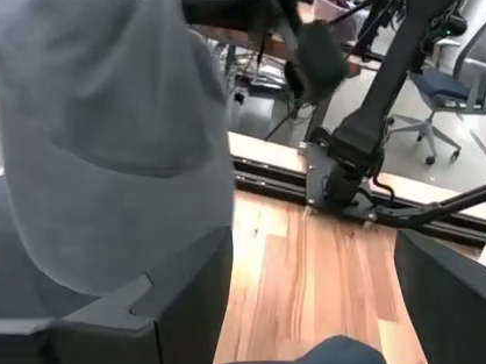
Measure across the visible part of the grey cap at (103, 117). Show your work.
Actual span ≈ 12.8 cm
Endpoints: (1, 146), (222, 84)
Span in pixels = √((222 - 1)² + (146 - 84)²) = 230 px
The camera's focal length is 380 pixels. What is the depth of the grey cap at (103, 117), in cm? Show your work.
Distance from the camera = focal length · actual span / span in pixels = 380 · 12.8 / 230 = 21.1 cm
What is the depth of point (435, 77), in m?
3.100
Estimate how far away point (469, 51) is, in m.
3.016
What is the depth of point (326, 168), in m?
0.734
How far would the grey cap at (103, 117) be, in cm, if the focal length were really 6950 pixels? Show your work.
Distance from the camera = focal length · actual span / span in pixels = 6950 · 12.8 / 230 = 386.8 cm
